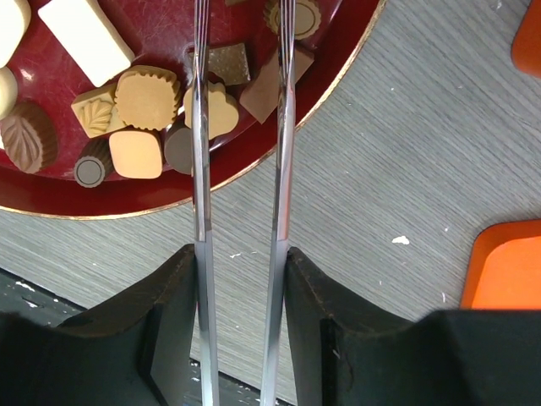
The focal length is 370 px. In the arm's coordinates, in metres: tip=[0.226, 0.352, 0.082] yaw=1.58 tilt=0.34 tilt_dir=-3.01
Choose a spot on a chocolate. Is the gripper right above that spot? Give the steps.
Chocolate: pixel (28, 131)
Going straight down, the gripper lands at: (246, 176)
Offset right in the picture: about -0.109 m
Offset up in the picture: about 0.033 m
Picture right, in the arm's axes = (cos(yaw), sin(yaw)) = (cos(1.58), sin(1.58)) = (-0.009, 1.000)
Picture up, in the arm's axes = (-sin(yaw), cos(yaw)) = (-1.000, -0.009)
Move = offset right * picture right + offset up * picture up = -0.109 * (-0.009, 1.000) + 0.033 * (-1.000, -0.009) = (-0.032, -0.109) m
New position = tip + move = (0.226, 0.352) + (-0.032, -0.109) = (0.194, 0.243) m
Distance to move = sqrt((-0.032)^2 + (-0.109)^2) = 0.114 m
Lined up (within 0.02 m)? 0.114 >= 0.02, so no
